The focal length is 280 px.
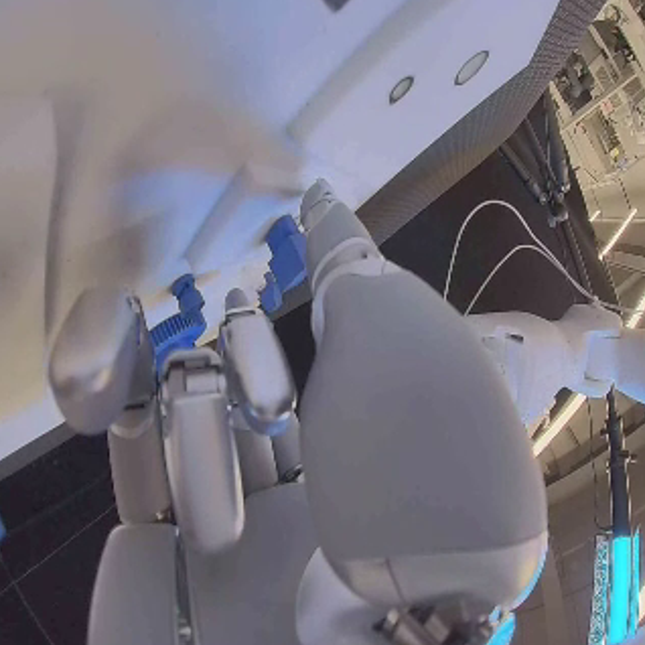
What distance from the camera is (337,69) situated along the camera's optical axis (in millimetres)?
76

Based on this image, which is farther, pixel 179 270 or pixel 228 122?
pixel 179 270

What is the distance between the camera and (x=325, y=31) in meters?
0.059

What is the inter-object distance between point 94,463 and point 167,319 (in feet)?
2.407

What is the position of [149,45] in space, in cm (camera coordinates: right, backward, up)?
(-3.4, -3.6, 4.3)

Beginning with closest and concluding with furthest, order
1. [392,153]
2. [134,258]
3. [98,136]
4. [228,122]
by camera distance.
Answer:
[98,136] → [228,122] → [134,258] → [392,153]

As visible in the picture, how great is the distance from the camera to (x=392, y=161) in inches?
6.78

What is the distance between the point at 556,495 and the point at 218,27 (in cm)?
342.7

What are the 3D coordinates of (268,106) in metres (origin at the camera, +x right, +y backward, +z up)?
(-0.017, -0.075, 0.054)

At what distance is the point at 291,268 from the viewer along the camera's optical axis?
0.430ft

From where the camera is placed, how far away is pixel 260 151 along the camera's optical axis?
9.2 cm

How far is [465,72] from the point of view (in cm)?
10.3

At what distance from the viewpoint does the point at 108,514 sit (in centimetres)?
54.8

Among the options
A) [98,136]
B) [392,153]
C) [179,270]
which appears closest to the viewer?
[98,136]

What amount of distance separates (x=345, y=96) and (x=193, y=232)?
0.075m

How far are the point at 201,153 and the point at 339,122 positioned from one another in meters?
0.051

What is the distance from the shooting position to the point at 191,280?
0.138 meters

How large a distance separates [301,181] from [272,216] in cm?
1.9

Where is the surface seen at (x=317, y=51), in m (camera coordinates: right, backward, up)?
(-0.002, -0.065, 0.063)

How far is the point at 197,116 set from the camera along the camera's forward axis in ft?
0.199

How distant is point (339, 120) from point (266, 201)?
0.040 m

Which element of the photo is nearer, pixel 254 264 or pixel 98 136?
pixel 98 136
